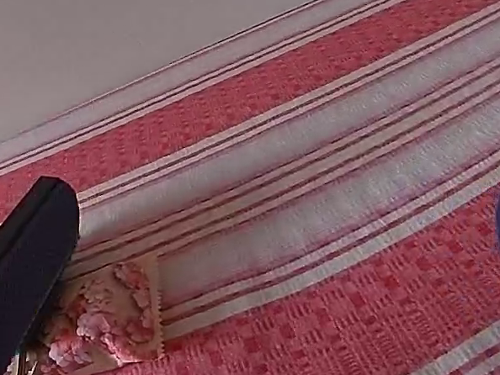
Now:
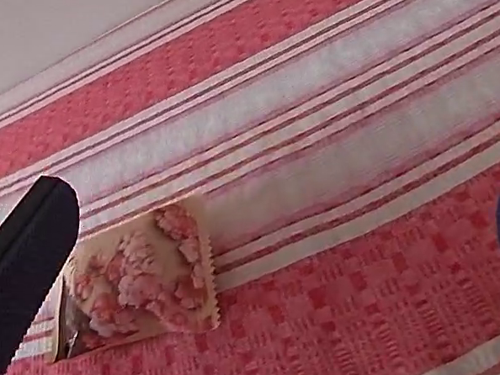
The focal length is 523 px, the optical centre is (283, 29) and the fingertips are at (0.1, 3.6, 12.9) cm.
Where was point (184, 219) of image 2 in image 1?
[138, 274]
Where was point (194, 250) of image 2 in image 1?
[145, 298]
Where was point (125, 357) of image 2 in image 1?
out of view
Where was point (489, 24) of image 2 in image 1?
[409, 119]
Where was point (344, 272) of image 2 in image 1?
[275, 324]
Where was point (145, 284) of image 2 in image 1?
[101, 319]
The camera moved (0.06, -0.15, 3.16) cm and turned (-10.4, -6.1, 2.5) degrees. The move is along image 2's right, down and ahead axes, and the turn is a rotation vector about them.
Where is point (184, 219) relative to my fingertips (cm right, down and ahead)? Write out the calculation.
Match in image 1: (138, 274)
Lens distortion: too large to triangulate
Estimated depth ≈ 17.5 cm
Right of the camera ≈ -3.5 cm
Down from the camera ≈ 6.7 cm
Offset = (right, down, depth) - fingertips = (-3.5, 6.7, 17.5) - (0.1, 3.6, 12.9) = (-3.6, 3.1, 4.6) cm
Would the fingertips close on that exact spot? no
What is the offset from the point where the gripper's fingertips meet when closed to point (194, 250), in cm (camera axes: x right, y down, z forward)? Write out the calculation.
Match in image 1: (145, 298)
Lens distortion: too large to triangulate
Estimated depth ≈ 16.5 cm
Right of the camera ≈ -3.0 cm
Down from the camera ≈ 7.5 cm
Offset = (right, down, depth) - fingertips = (-3.0, 7.5, 16.5) - (0.1, 3.6, 12.9) = (-3.1, 3.9, 3.6) cm
Would the fingertips close on that exact spot? no
